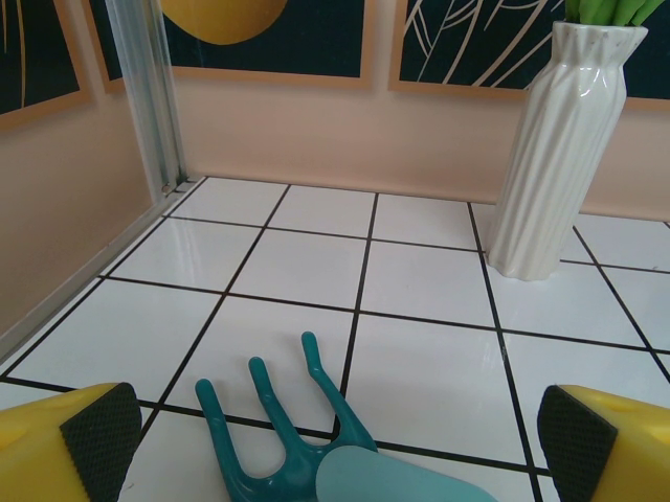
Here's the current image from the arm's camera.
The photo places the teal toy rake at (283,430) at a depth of 0.214 meters.
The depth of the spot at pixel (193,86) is 0.473 meters.
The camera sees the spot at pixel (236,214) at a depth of 0.412 meters.
